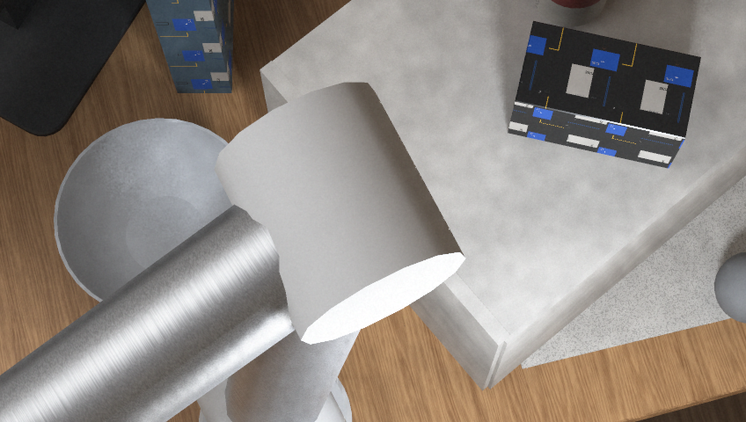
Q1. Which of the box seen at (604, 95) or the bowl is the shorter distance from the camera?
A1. It's the box.

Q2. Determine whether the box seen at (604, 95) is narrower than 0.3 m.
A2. Yes

